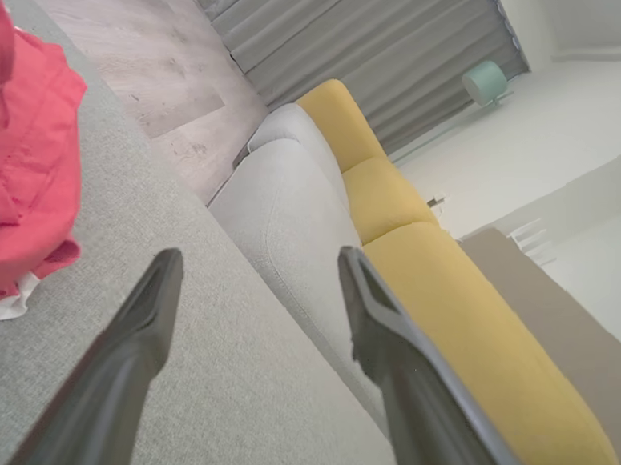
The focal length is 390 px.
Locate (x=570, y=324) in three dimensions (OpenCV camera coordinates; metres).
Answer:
(0.806, 0.288, 1.313)

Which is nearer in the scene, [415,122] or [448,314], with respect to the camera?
[448,314]

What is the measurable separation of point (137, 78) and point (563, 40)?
3398 mm

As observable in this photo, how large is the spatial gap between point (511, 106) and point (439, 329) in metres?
2.55

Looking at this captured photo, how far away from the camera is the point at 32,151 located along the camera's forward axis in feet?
0.52

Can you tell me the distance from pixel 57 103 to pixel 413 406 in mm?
210

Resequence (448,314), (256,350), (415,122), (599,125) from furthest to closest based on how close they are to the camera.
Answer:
(415,122)
(599,125)
(448,314)
(256,350)

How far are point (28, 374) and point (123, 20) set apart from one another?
176.3 cm

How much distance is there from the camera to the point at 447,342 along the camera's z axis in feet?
3.50

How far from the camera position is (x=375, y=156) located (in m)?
2.82

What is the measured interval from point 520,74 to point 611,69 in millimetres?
926

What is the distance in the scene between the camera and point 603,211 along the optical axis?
1.96 m

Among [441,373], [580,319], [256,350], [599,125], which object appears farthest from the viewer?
[599,125]

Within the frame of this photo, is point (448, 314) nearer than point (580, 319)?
Yes

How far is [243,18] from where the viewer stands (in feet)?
10.68

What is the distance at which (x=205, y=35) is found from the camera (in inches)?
110.66

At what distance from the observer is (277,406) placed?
31.9cm

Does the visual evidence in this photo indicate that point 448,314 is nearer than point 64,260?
No

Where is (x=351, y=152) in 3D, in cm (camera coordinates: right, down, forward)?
(28.2, -56.6, 282.3)

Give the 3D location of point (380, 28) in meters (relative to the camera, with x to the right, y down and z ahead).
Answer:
(0.577, -1.709, 3.337)

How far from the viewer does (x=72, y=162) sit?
0.609ft

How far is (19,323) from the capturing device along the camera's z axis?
0.528 ft

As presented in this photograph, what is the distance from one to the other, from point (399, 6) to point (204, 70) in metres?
1.92
